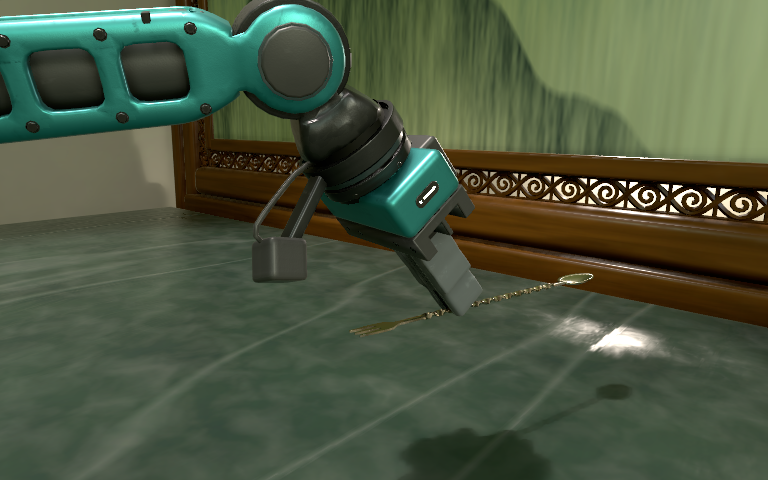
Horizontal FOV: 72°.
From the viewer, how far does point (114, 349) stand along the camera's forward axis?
59.2cm

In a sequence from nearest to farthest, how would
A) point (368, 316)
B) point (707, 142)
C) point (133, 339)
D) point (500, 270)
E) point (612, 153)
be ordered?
point (133, 339)
point (368, 316)
point (707, 142)
point (612, 153)
point (500, 270)

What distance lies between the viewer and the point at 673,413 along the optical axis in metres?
0.478

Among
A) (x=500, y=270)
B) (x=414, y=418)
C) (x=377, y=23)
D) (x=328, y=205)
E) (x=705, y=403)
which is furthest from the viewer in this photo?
(x=377, y=23)

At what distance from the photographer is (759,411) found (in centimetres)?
48.4

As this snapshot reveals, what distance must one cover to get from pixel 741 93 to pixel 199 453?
31.67 inches

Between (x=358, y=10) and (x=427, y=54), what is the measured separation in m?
0.212

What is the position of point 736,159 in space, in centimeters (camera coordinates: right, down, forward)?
(49.8, -11.4, 74.8)

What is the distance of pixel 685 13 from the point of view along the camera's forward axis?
2.499ft

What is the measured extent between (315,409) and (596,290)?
570 millimetres

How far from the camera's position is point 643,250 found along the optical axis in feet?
2.684

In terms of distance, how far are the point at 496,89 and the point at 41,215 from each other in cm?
139.3

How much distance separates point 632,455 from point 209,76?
406mm

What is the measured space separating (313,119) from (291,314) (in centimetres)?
46.1

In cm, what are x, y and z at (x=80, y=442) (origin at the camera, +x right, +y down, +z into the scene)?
(-24.0, 16.0, 41.8)

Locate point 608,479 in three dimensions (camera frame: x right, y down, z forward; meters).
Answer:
(0.163, 0.174, 0.385)

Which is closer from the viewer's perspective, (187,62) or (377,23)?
(187,62)

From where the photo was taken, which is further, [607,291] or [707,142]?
[607,291]

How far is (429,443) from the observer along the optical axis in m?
0.425

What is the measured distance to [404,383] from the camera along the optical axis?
52.5 centimetres

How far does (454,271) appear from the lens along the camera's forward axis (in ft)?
1.236

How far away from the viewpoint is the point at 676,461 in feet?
1.338

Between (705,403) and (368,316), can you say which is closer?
(705,403)
